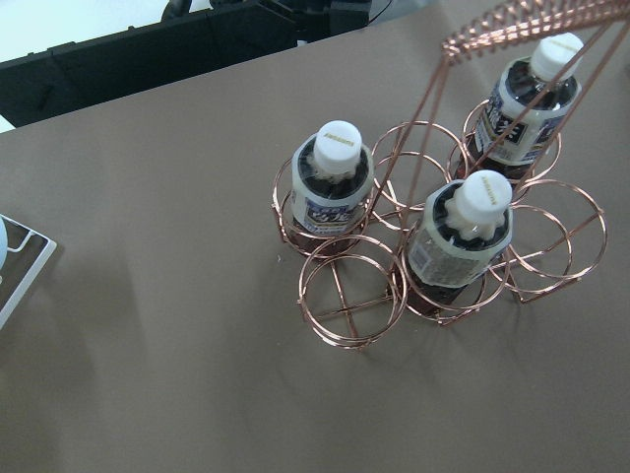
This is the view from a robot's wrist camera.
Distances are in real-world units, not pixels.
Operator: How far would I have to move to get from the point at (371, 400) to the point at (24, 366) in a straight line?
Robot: Best guess: 35.3 cm.
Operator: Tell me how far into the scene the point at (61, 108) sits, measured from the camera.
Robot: The point at (61, 108) sits about 59.2 cm away.
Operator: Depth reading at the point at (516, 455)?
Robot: Looks like 43.0 cm.
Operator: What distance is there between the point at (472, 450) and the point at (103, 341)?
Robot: About 38.1 cm.
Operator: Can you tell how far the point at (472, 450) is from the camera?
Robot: That's 43.2 cm.
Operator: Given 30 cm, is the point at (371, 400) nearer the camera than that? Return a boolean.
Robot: false
